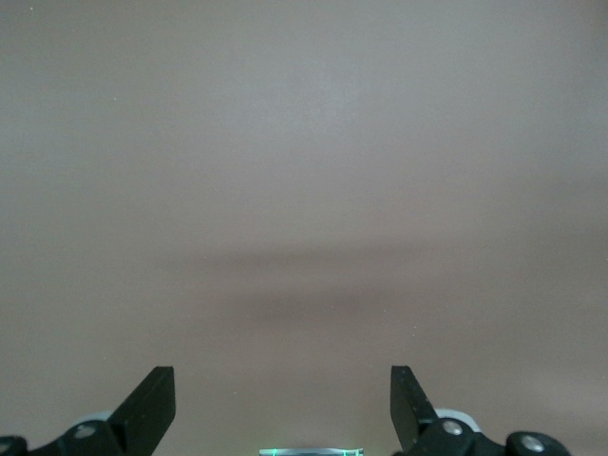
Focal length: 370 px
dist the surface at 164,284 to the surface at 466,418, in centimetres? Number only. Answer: 58.4
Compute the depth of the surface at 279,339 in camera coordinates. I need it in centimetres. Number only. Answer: 64.4
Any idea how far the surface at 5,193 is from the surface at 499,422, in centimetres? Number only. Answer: 94.8
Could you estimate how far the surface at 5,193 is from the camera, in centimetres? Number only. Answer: 60.1
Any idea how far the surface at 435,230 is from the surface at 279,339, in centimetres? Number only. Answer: 32.5
